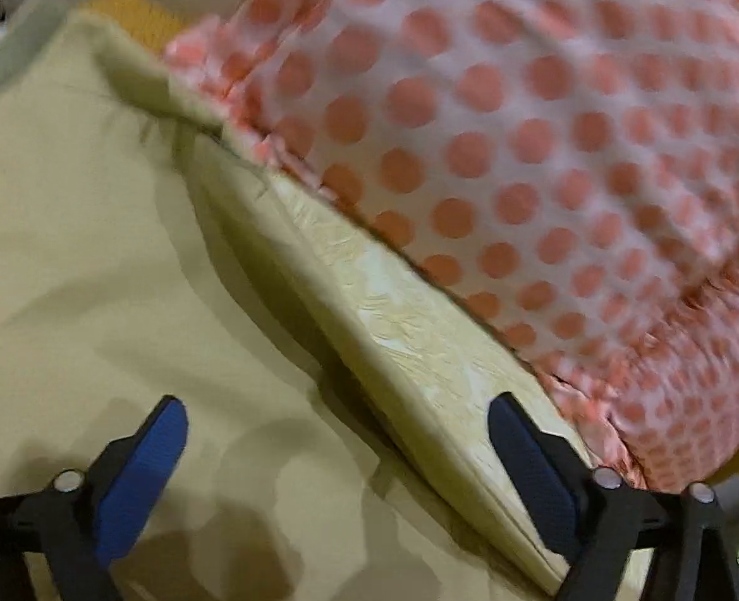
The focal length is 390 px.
<question>What's the z-distance of the surface at 483,283 from the camera? No need to be exact.</question>
<answer>The camera sees the surface at 483,283 at a depth of 26 centimetres.</answer>
<question>the depth at the surface at 97,165? No need to be exact.</question>
<answer>The estimated depth of the surface at 97,165 from the camera is 15 centimetres.</answer>
<question>Not the pixel distance, the real one: how far is the surface at 214,472 from the surface at 97,165? No need to be exact.</question>
<answer>As the crow flies, the surface at 214,472 to the surface at 97,165 is 15 centimetres.</answer>
<question>In three-dimensional space, how far apart are the surface at 284,535 and the surface at 506,64? No need to be exact.</question>
<answer>The vector from the surface at 284,535 to the surface at 506,64 has a length of 25 centimetres.</answer>
<question>Find the depth of the surface at 622,516. No need to be exact.</question>
<answer>The distance from the camera to the surface at 622,516 comes out to 6 centimetres.</answer>
<question>Say which is more distant from the camera: the surface at 284,535 or the surface at 506,64.</question>
<answer>Out of the surface at 284,535 and the surface at 506,64, the one further from the camera is the surface at 506,64.</answer>
<question>Which is further off, the surface at 412,167 or the surface at 214,472?</question>
<answer>Measured from the camera, the farther of the surface at 412,167 and the surface at 214,472 is the surface at 412,167.</answer>
